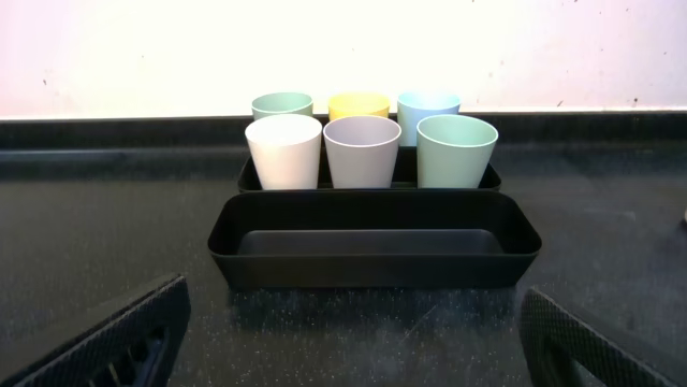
The distance of the point at 30,132 from the black tray located at 375,242 is about 0.526 meters.
The black tray located at 375,242 appears at a camera distance of 0.336 meters.
The distance from the camera to the point at 411,57 is 0.450 meters.
The point at 245,244 is at a depth of 0.335 meters.
The point at 597,119 sits 0.471 meters from the camera.
